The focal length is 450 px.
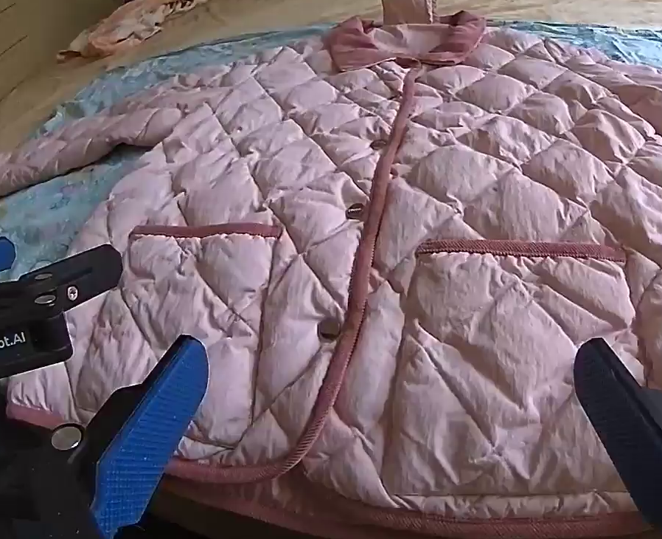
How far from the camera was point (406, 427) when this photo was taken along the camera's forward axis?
0.231 meters

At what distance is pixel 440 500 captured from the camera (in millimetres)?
212

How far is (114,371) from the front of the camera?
0.294 metres

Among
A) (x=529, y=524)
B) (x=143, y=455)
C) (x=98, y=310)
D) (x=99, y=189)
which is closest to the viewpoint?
(x=143, y=455)

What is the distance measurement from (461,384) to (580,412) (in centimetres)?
6.7

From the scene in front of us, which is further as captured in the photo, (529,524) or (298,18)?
(298,18)

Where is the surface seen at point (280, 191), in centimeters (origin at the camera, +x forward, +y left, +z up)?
(37.1, 4.2, 6.4)

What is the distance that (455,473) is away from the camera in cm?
21.3

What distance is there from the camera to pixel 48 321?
0.117 meters

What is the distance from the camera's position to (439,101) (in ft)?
1.468

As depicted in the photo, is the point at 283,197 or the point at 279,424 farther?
the point at 283,197

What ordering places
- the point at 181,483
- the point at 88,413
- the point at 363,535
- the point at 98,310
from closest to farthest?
the point at 363,535
the point at 181,483
the point at 88,413
the point at 98,310

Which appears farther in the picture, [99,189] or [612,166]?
[99,189]

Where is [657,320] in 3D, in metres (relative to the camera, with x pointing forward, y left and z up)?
(0.218, -0.192, -0.037)

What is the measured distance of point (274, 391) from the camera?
0.269 meters

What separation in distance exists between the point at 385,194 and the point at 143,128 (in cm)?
35.8

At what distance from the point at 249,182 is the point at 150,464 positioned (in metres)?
0.319

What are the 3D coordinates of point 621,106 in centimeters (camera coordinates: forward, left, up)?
(34.9, -27.7, 15.2)

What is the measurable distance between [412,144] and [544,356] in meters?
0.226

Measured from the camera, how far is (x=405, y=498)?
0.219 m

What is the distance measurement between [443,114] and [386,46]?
25.2 cm

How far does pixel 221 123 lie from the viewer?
0.492m

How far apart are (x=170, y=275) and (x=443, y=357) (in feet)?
0.679
